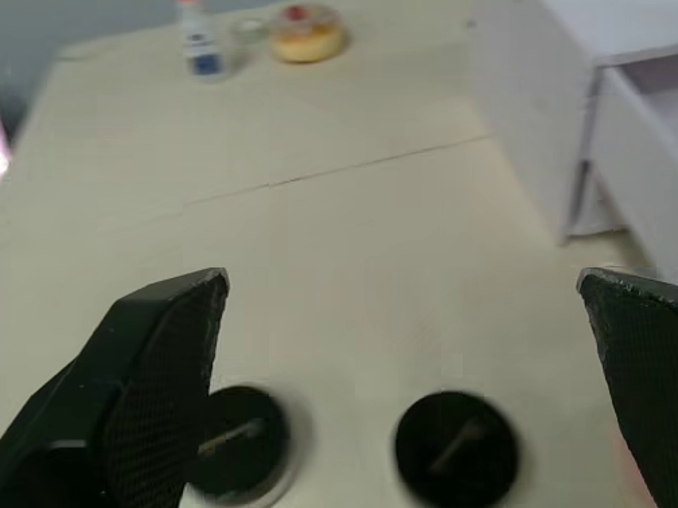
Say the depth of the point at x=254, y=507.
22.7 cm

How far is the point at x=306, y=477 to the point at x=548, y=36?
24.9 cm

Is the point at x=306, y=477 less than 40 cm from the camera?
yes

